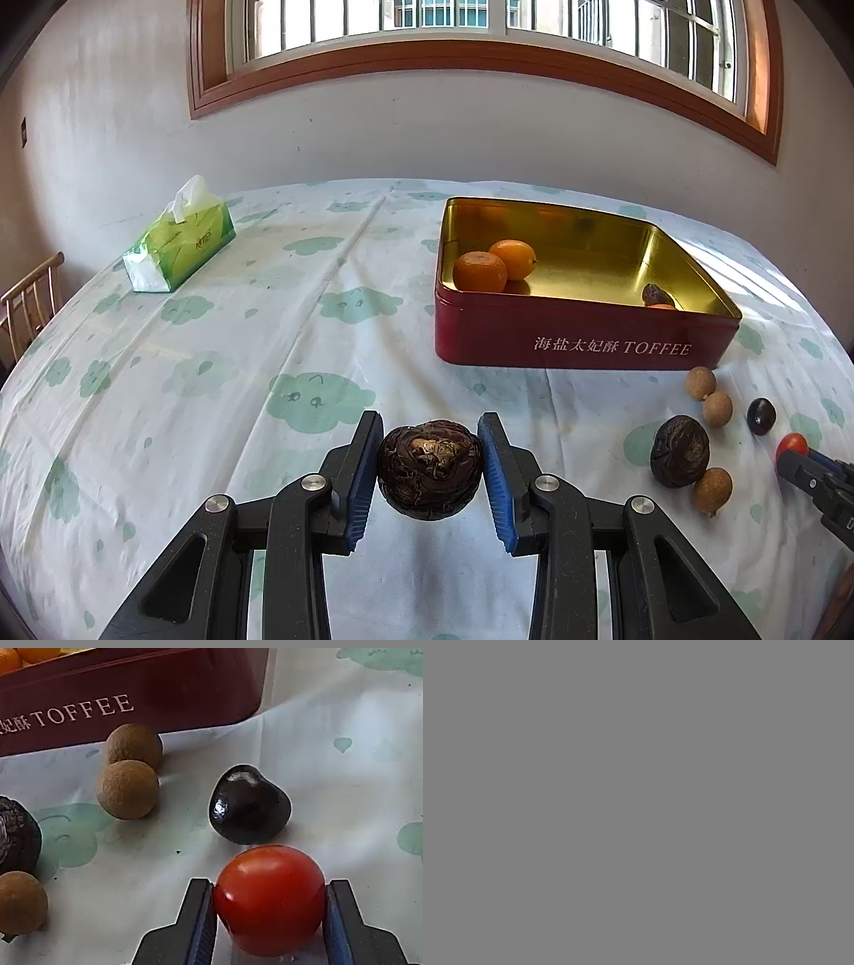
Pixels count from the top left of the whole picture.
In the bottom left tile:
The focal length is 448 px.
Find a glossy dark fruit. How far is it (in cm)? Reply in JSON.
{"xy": [250, 803], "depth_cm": 14.5}
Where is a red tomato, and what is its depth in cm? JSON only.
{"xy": [270, 900], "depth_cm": 10.9}
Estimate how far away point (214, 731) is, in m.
0.202
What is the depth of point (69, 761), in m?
0.213
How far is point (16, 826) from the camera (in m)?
0.154
